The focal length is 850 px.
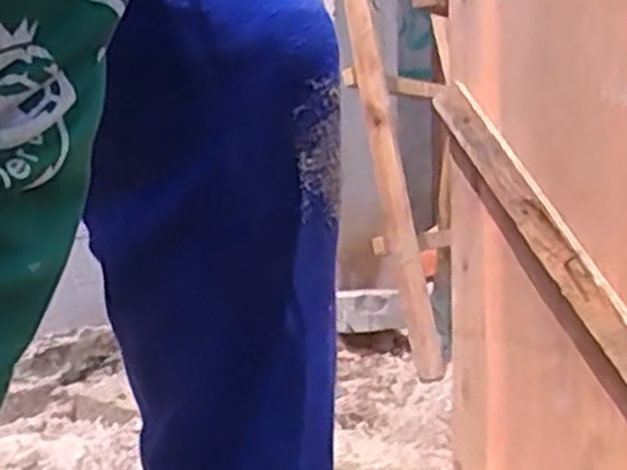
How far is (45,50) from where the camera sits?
0.659ft

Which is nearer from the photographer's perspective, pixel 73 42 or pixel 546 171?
pixel 73 42

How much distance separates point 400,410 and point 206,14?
1.56 m

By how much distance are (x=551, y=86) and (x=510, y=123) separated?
6.9cm

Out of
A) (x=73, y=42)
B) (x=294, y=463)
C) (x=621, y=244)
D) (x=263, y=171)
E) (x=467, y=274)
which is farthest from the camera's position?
(x=467, y=274)

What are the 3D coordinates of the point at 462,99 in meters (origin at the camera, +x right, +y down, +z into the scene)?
(0.168, -0.153, 0.946)

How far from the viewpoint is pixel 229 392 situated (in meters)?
0.45

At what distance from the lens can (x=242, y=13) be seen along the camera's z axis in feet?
1.29

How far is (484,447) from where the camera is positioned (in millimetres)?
1002

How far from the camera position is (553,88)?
93.7 cm

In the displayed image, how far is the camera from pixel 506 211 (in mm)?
932

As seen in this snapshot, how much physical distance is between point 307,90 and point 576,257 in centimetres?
56.1

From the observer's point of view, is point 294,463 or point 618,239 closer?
point 294,463

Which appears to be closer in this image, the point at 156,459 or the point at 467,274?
the point at 156,459

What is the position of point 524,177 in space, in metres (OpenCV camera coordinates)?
(0.229, -0.063, 0.919)

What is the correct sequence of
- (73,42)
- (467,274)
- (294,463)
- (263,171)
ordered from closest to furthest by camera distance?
(73,42) < (263,171) < (294,463) < (467,274)

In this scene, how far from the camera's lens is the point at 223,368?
1.468ft

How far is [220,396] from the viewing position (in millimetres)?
452

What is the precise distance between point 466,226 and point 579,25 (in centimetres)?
25.9

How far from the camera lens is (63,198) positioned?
22.9 cm

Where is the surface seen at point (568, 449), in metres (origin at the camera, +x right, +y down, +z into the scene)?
(0.277, 0.232, 0.941)

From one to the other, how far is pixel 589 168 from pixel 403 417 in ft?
3.40
